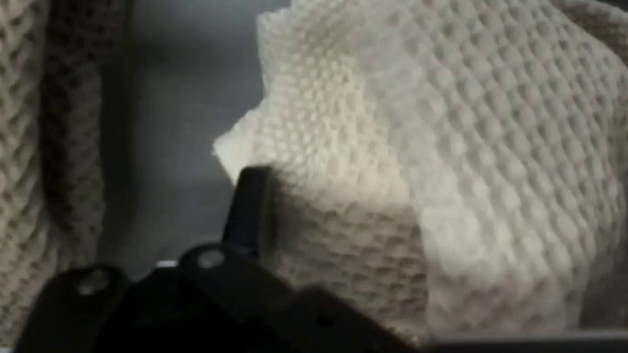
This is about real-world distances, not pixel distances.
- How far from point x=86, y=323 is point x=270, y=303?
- 26mm
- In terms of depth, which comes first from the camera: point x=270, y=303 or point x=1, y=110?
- Point x=270, y=303
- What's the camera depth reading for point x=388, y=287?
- 153mm
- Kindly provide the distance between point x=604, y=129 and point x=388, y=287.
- 58mm
